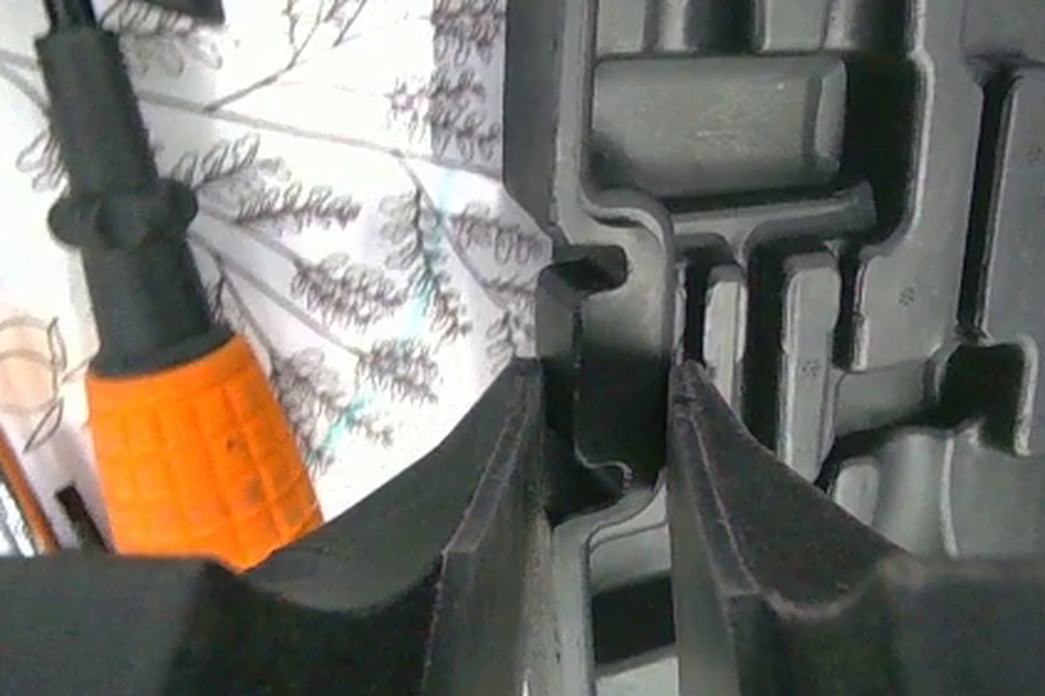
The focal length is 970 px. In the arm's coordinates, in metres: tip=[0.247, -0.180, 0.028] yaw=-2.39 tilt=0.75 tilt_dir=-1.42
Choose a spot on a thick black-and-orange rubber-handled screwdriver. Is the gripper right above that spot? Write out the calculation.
Thick black-and-orange rubber-handled screwdriver: pixel (199, 456)
Spot straight below the gripper: (600, 380)
Gap right in the image ≈ -0.058 m
Gap up in the image ≈ 0.002 m
Image right, in the arm's axes = (cos(yaw), sin(yaw)) = (cos(-2.39), sin(-2.39)) = (-0.731, -0.683)
Image up, in the arm's axes = (-sin(yaw), cos(yaw)) = (0.683, -0.731)
Move = gap right × image right + gap up × image up = -0.058 × (-0.731, -0.683) + 0.002 × (0.683, -0.731) = (0.044, 0.038) m
Goal = tip + move = (0.247, -0.180) + (0.044, 0.038) = (0.291, -0.142) m
Length of the move = √(0.044² + 0.038²) = 0.058 m
Lined up (within 0.02 m)? 0.058 ≥ 0.02, so no
